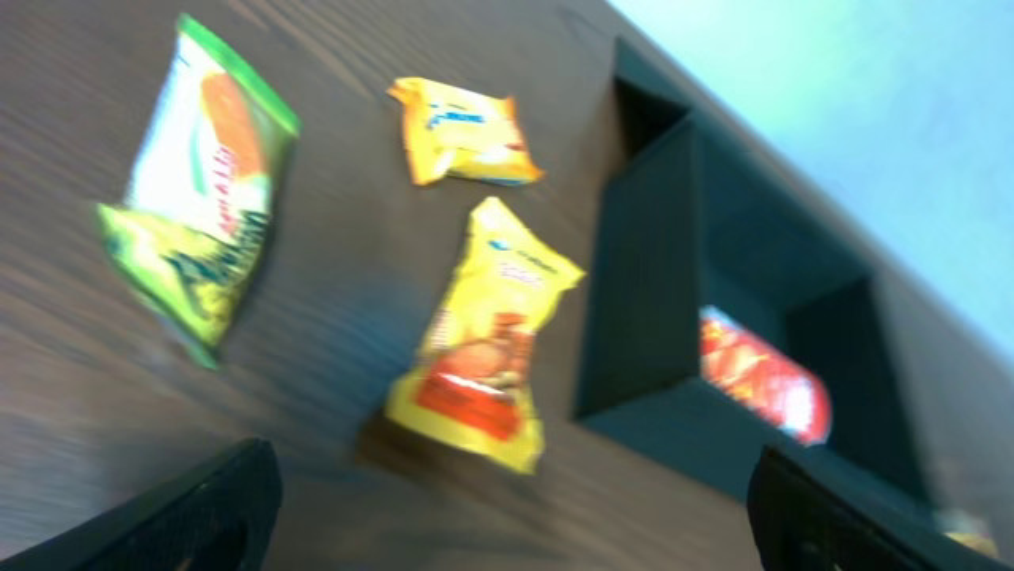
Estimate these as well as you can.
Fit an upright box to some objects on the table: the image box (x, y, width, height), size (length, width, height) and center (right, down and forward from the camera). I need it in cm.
yellow snack packet: [97, 14, 204, 354], [12.0, 4.8, 3.9], [-10.9, -3.6, 18.6] cm
yellow snack packet: [385, 197, 198, 276], [11.5, 6.3, 3.5], [-0.5, 2.0, 23.5] cm

